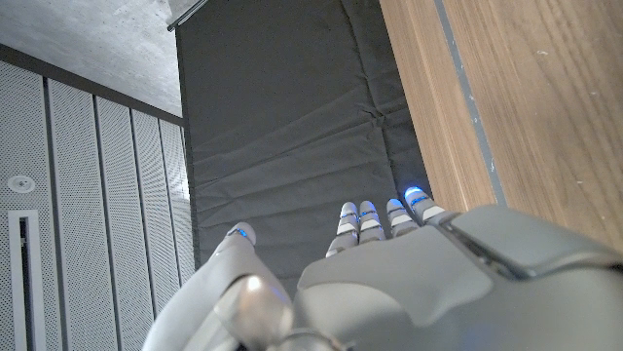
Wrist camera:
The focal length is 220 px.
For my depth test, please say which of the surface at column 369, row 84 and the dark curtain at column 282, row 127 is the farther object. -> dark curtain at column 282, row 127
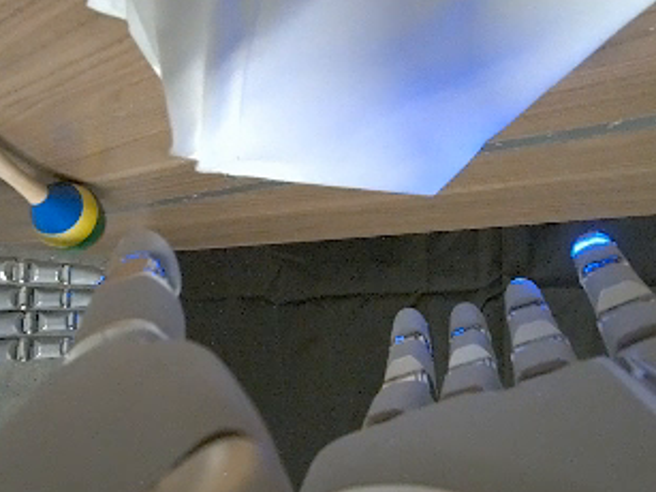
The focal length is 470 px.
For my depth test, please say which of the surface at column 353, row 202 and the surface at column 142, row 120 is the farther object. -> surface at column 353, row 202
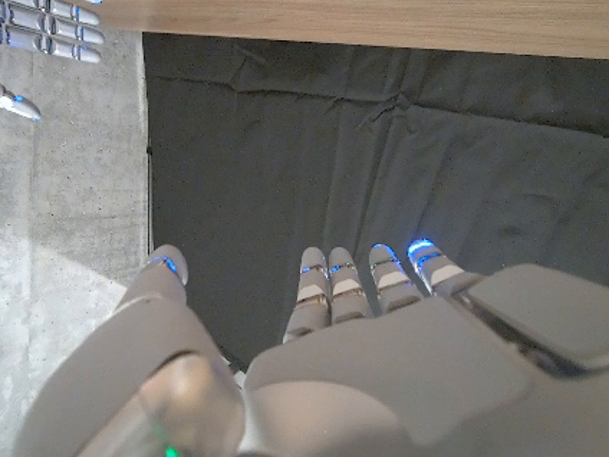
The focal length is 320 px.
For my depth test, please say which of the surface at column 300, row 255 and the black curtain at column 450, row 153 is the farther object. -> surface at column 300, row 255
